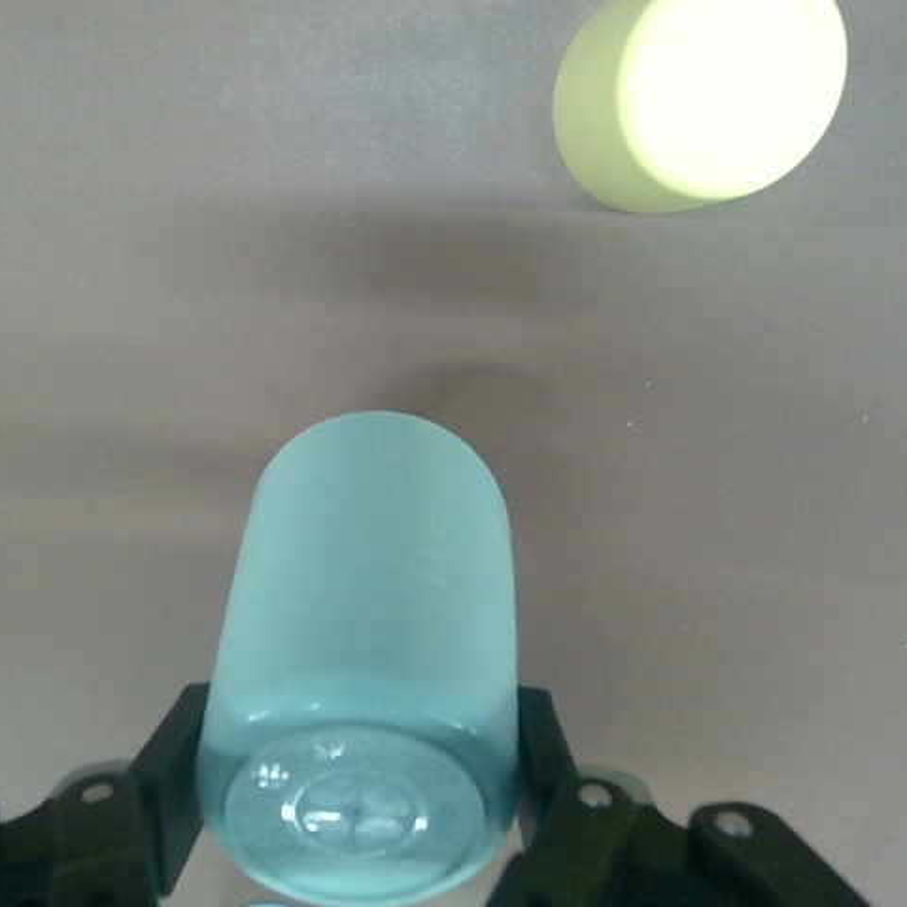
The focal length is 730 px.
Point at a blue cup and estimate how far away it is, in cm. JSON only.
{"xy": [359, 747], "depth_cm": 11.7}
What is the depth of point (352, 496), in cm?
15.8
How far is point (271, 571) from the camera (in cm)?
14.5
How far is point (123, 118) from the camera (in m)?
0.273
